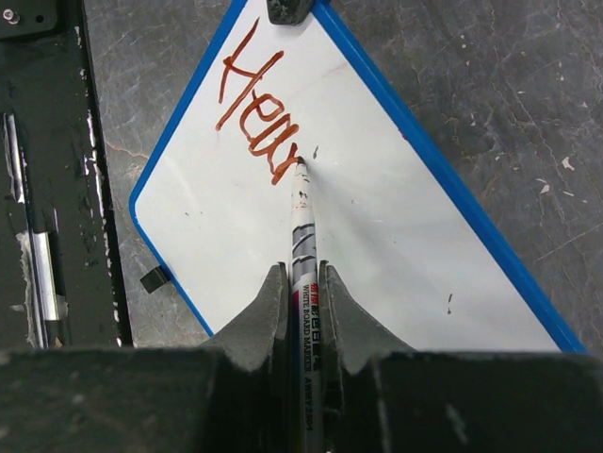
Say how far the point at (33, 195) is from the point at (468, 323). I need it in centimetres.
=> Approx. 33.1 cm.
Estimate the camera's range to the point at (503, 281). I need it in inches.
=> Approx. 5.9 in.
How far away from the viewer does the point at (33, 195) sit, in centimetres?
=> Approx. 32.7 cm.
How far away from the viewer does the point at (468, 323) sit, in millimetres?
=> Approx. 166 mm.
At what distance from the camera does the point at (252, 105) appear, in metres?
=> Approx. 0.192 m.
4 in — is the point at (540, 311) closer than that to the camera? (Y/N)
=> N.
